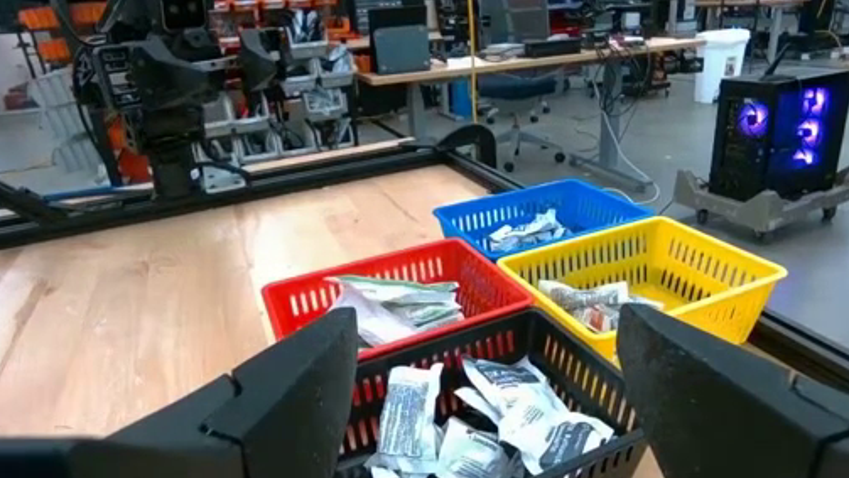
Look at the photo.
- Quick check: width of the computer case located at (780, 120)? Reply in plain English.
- That'd be about 57.5 centimeters.
